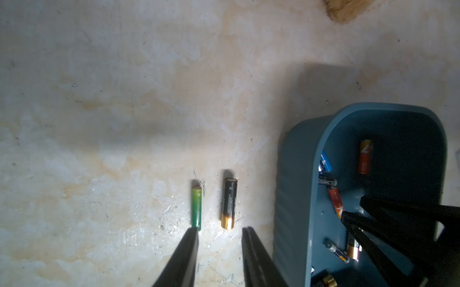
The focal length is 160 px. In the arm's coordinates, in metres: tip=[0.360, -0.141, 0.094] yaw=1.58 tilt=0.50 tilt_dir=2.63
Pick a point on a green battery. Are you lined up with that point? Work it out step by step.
Green battery: pixel (197, 188)
Spot straight below the gripper: (204, 191)
Gap right in the picture ≈ -0.009 m
Gap up in the picture ≈ 0.006 m
Picture right, in the arm's axes = (cos(yaw), sin(yaw)) = (cos(1.58), sin(1.58)) = (-0.009, 1.000)
Picture up, in the arm's axes = (-sin(yaw), cos(yaw)) = (-1.000, -0.009)
Move = gap right · picture right + gap up · picture up = -0.009 · (-0.009, 1.000) + 0.006 · (-1.000, -0.009) = (-0.006, -0.009) m
New position = tip + move = (0.360, -0.141) + (-0.006, -0.009) = (0.354, -0.150) m
Distance to move = √((-0.006)² + (-0.009)²) = 0.011 m
Lined up (within 0.02 m)? 0.011 < 0.02, so yes
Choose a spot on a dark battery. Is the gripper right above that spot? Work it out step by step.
Dark battery: pixel (227, 220)
Spot straight below the gripper: (204, 191)
Gap right in the picture ≈ 0.022 m
Gap up in the picture ≈ -0.027 m
Picture right, in the arm's axes = (cos(yaw), sin(yaw)) = (cos(1.58), sin(1.58)) = (-0.009, 1.000)
Picture up, in the arm's axes = (-sin(yaw), cos(yaw)) = (-1.000, -0.009)
Move = gap right · picture right + gap up · picture up = 0.022 · (-0.009, 1.000) + (-0.027) · (-1.000, -0.009) = (0.027, 0.022) m
New position = tip + move = (0.360, -0.141) + (0.027, 0.022) = (0.387, -0.119) m
Distance to move = √(0.027² + 0.022²) = 0.035 m
Lined up (within 0.02 m)? 0.035 ≥ 0.02, so no
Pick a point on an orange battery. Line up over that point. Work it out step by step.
Orange battery: pixel (366, 144)
Spot straight below the gripper: (204, 191)
Gap right in the picture ≈ 0.209 m
Gap up in the picture ≈ 0.044 m
Picture right, in the arm's axes = (cos(yaw), sin(yaw)) = (cos(1.58), sin(1.58)) = (-0.009, 1.000)
Picture up, in the arm's axes = (-sin(yaw), cos(yaw)) = (-1.000, -0.009)
Move = gap right · picture right + gap up · picture up = 0.209 · (-0.009, 1.000) + 0.044 · (-1.000, -0.009) = (-0.046, 0.209) m
New position = tip + move = (0.360, -0.141) + (-0.046, 0.209) = (0.314, 0.068) m
Distance to move = √((-0.046)² + 0.209²) = 0.214 m
Lined up before moving (within 0.02 m)? 0.214 ≥ 0.02, so no
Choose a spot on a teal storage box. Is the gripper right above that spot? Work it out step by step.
Teal storage box: pixel (405, 132)
Spot straight below the gripper: (204, 191)
Gap right in the picture ≈ 0.226 m
Gap up in the picture ≈ 0.058 m
Picture right, in the arm's axes = (cos(yaw), sin(yaw)) = (cos(1.58), sin(1.58)) = (-0.009, 1.000)
Picture up, in the arm's axes = (-sin(yaw), cos(yaw)) = (-1.000, -0.009)
Move = gap right · picture right + gap up · picture up = 0.226 · (-0.009, 1.000) + 0.058 · (-1.000, -0.009) = (-0.060, 0.225) m
New position = tip + move = (0.360, -0.141) + (-0.060, 0.225) = (0.300, 0.084) m
Distance to move = √((-0.060)² + 0.225²) = 0.233 m
Lined up (within 0.02 m)? 0.233 ≥ 0.02, so no
